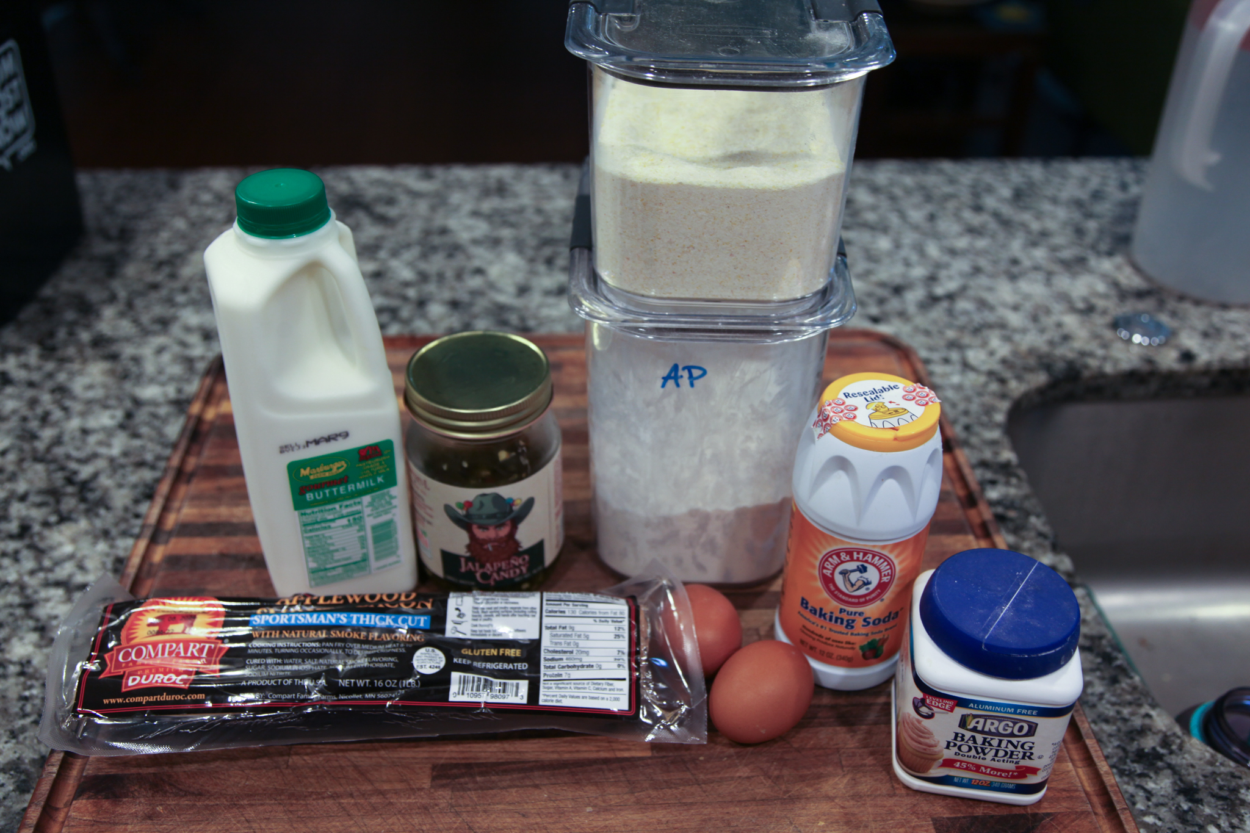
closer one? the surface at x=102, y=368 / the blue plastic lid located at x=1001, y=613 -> The blue plastic lid located at x=1001, y=613, it seems.
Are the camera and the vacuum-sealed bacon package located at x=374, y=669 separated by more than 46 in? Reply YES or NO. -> NO
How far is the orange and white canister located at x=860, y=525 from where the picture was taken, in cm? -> Depth: 65.0 cm.
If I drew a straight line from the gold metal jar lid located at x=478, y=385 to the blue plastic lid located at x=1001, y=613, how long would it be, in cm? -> They're about 27.0 cm apart.
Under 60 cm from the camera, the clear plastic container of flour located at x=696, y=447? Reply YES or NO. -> NO
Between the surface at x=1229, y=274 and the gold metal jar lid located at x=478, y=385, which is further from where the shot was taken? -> The surface at x=1229, y=274 is the farther one.
